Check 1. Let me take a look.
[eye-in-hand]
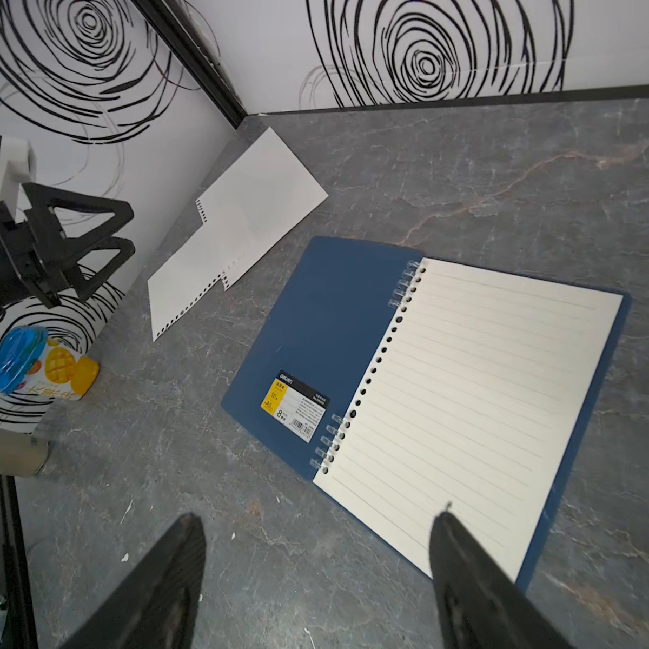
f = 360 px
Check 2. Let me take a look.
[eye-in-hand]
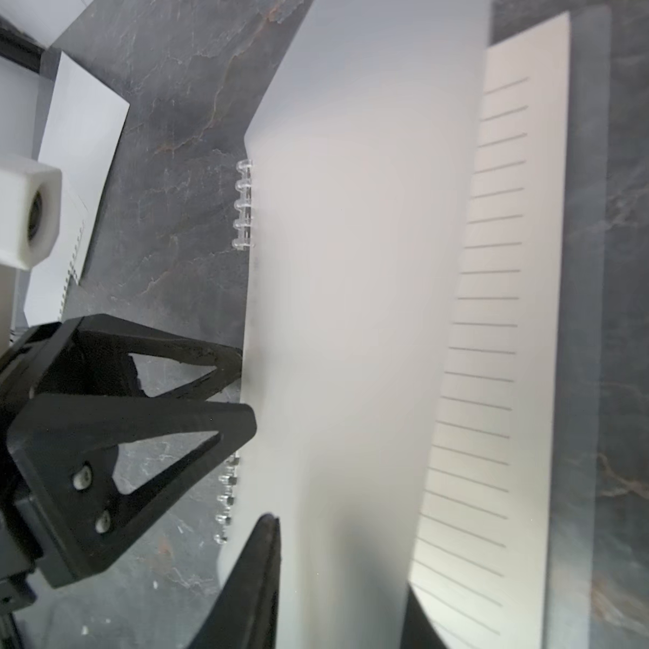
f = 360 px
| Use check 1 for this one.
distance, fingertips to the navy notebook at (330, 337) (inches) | 10.2 |
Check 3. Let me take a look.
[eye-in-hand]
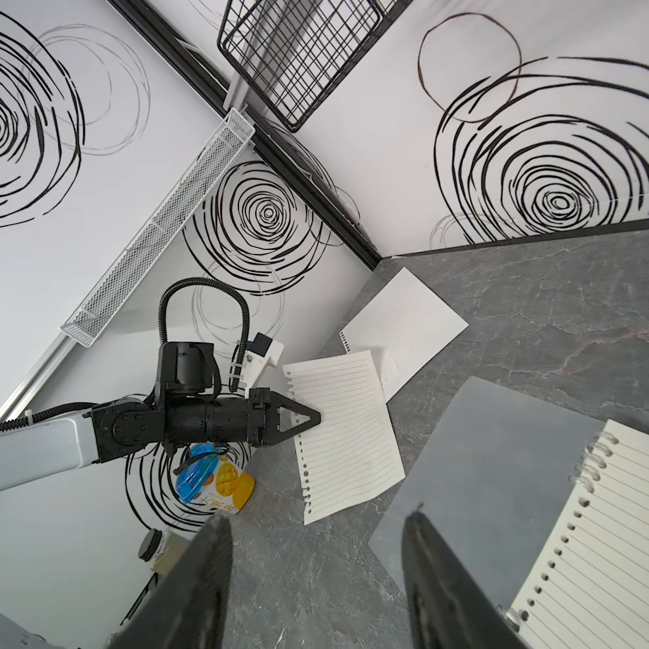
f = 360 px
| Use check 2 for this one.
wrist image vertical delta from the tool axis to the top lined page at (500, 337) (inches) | up: 1.2 |
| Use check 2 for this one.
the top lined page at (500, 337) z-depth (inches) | 4.7 |
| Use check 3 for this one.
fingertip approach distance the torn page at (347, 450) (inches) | 12.4 |
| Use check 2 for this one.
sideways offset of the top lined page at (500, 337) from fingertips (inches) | right: 2.3 |
